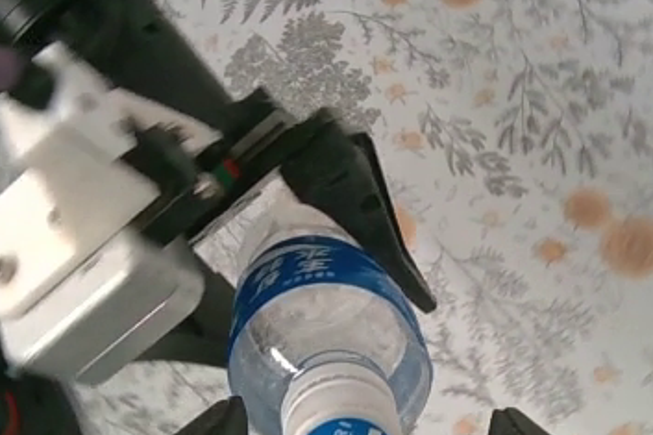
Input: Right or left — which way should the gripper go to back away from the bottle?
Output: Right
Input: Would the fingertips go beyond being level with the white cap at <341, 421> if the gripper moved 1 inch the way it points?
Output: Yes
